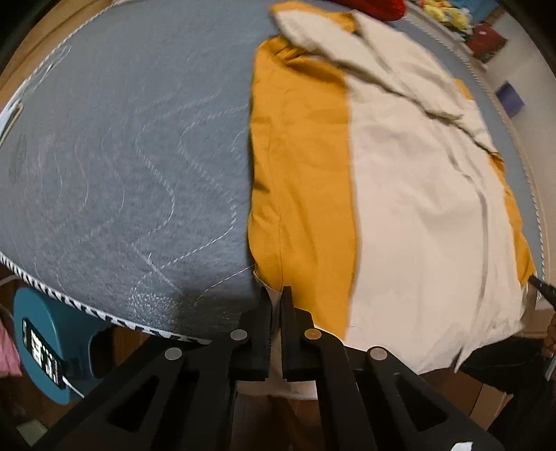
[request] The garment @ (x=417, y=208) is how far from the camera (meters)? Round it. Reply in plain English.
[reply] Along the camera's viewing axis, the garment @ (x=417, y=208) is 0.18 m out.
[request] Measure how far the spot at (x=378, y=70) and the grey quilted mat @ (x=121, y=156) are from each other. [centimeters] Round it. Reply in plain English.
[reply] The estimated distance from the grey quilted mat @ (x=121, y=156) to the spot at (x=378, y=70) is 37 cm.
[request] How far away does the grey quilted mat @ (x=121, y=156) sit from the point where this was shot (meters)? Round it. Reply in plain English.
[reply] Seen from the camera, the grey quilted mat @ (x=121, y=156) lies at a depth of 0.16 m.
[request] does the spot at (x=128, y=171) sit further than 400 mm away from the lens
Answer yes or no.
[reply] No.
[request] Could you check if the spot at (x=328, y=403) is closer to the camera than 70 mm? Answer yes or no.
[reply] Yes.
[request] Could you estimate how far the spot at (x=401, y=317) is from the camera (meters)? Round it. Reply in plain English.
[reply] Seen from the camera, the spot at (x=401, y=317) lies at a depth of 0.15 m.
